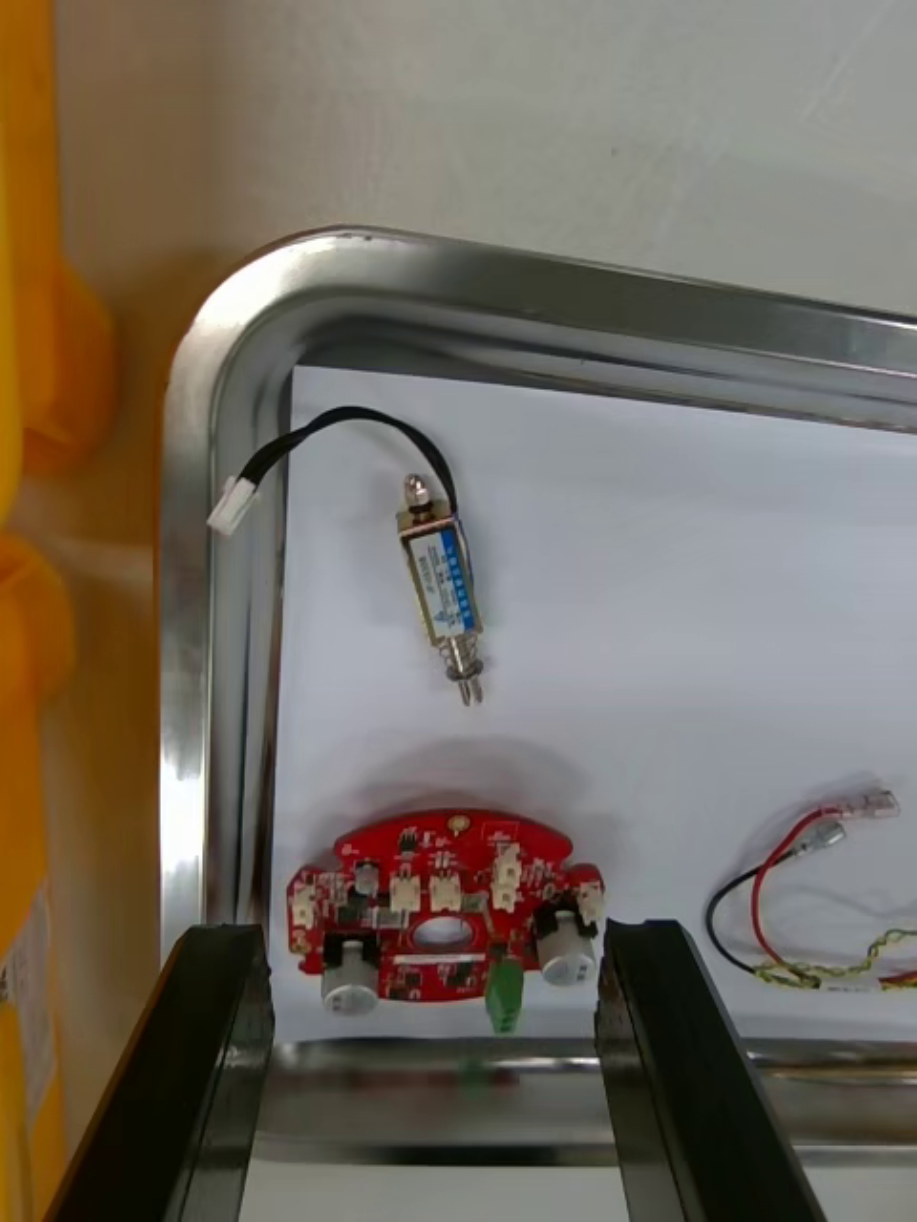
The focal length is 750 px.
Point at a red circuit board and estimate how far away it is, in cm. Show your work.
Location: (478, 888)
Endpoints: (287, 905), (595, 905)
Span in the image = 595 - 287 = 308 px
True span ≈ 8.7 cm
Distance = focal length * true span / span in the image = 750 * 8.7 / 308 = 21.2 cm
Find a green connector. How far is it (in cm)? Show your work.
Location: (505, 986)
Endpoints: (504, 959), (504, 1033)
Span in the image = 1033 - 959 = 74 px
True span ≈ 2.3 cm
Distance = focal length * true span / span in the image = 750 * 2.3 / 74 = 23.3 cm
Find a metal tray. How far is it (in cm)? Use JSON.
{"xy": [218, 625], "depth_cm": 16.2}
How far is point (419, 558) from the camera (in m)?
0.170
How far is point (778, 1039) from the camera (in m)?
0.266
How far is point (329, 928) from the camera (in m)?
0.217
